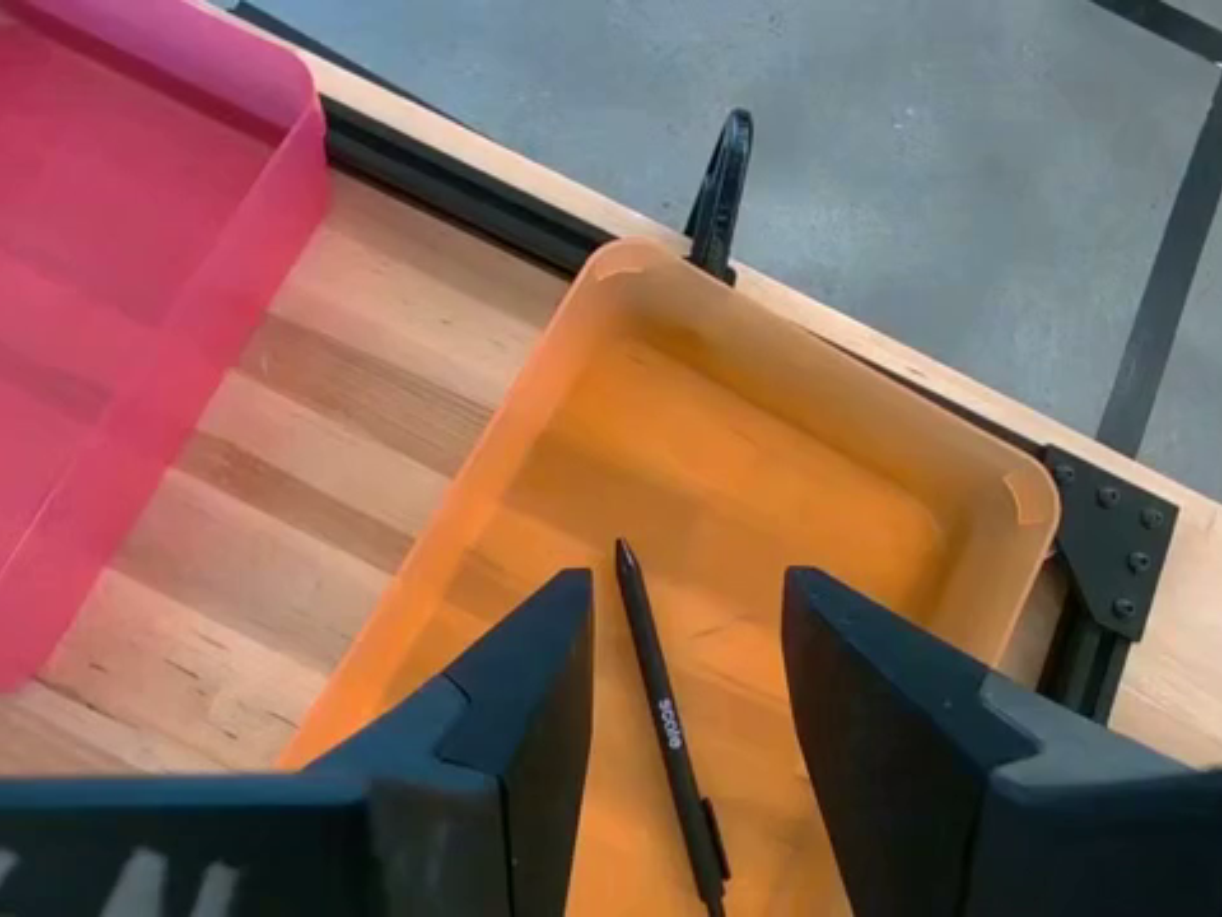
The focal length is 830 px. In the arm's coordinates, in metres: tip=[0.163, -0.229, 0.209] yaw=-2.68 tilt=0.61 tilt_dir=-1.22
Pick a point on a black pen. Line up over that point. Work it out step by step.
Black pen: at (658, 701)
Going straight down, the gripper lands at: (603, 649)
Offset right in the picture ≈ 0.020 m
Offset up in the picture ≈ -0.020 m
Picture right, in the arm's axes = (cos(yaw), sin(yaw)) = (cos(-2.68), sin(-2.68)) = (-0.895, -0.445)
Picture up, in the arm's axes = (-sin(yaw), cos(yaw)) = (0.445, -0.895)
Move = offset right * picture right + offset up * picture up = 0.020 * (-0.895, -0.445) + (-0.020) * (0.445, -0.895) = (-0.027, 0.009) m
Goal = tip + move = (0.163, -0.229) + (-0.027, 0.009) = (0.136, -0.220) m
Length of the move = sqrt((-0.027)^2 + 0.009^2) = 0.028 m
Lined up to begin with (within 0.02 m)? 0.028 >= 0.02, so no
